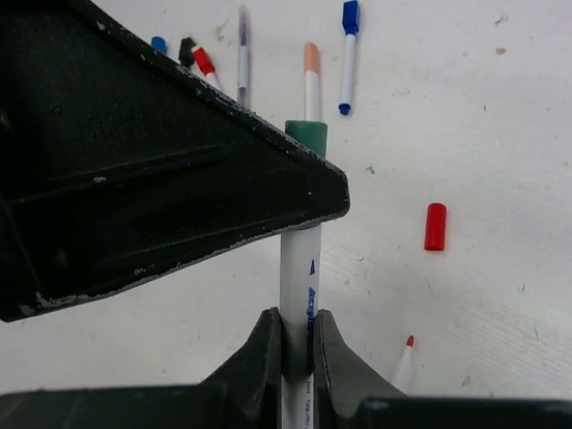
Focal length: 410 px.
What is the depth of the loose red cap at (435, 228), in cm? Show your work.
True size ~ 3.3 cm
Edge pixels: (434, 251), (437, 203)
Apparent size = sqrt((437 - 434)**2 + (251 - 203)**2) = 48 px
Distance = focal length * true size / apparent size = 410 * 3.3 / 48 = 28.2 cm
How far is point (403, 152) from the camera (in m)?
0.297
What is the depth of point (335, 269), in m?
0.291
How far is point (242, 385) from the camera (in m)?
0.082
